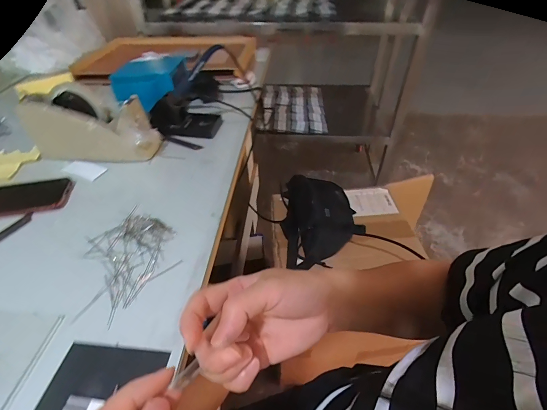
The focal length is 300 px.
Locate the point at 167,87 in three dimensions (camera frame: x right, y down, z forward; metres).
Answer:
(-0.226, -0.252, 0.635)

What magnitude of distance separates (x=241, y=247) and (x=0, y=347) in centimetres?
85.3

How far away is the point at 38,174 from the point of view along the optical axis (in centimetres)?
52.0

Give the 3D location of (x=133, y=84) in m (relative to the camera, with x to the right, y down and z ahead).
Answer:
(-0.296, -0.256, 0.631)

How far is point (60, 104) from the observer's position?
1.664ft

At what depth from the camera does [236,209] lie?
1.14 m

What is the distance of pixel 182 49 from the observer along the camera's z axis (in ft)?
2.97

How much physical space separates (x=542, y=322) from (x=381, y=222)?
592 mm

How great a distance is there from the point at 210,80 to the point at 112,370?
67.0cm

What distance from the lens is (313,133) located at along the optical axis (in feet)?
4.42

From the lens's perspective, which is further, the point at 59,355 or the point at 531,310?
the point at 59,355

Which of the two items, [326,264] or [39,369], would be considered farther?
[326,264]

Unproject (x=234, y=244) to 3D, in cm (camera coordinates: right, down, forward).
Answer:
(-14.3, 14.8, 110.4)

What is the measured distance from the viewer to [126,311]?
1.102 ft

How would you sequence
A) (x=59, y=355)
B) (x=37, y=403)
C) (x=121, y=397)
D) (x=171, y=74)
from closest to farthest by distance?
(x=121, y=397) < (x=37, y=403) < (x=59, y=355) < (x=171, y=74)

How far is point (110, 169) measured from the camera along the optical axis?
1.745 feet

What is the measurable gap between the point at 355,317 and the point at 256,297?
4.72 inches

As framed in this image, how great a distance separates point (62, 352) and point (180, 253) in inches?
6.12

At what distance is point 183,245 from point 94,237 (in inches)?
4.96

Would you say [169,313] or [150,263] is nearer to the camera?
[169,313]

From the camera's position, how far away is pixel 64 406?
0.877 ft

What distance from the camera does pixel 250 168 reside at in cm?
121.4

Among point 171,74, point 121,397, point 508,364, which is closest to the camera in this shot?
point 121,397
